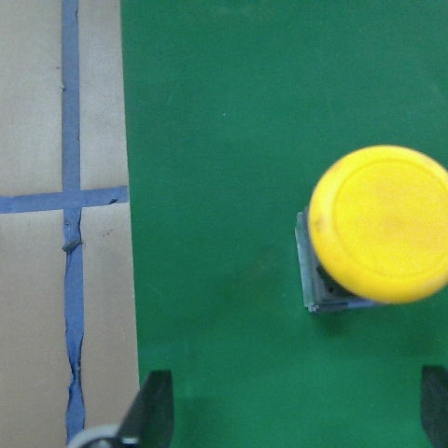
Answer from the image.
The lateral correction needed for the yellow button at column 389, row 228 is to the right.
